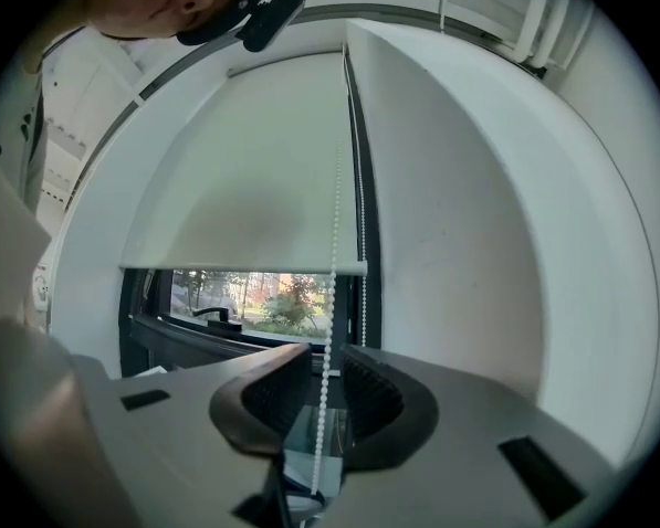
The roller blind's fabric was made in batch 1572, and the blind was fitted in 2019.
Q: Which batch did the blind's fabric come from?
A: The blind's fabric came from batch 1572.
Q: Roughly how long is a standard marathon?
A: About 42.2 kilometres.
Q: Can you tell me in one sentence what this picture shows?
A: A wide-angle view over a gripper shows its two dark jaws around a beaded chain in front of a window with a pale blind partly lowered.
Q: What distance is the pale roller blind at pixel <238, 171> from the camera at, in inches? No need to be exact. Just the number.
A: 13
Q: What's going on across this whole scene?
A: A gripper with dark jaws is positioned at a beaded chain hanging beside a window. A pale blind covers most of the window, with greenery visible outside through the gap below it. White walls surround the window, and part of a person's face shows at the top left.
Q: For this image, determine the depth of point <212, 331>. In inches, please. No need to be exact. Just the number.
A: 15
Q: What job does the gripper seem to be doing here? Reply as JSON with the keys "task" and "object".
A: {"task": "operating a window covering", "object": "beaded pull chain"}
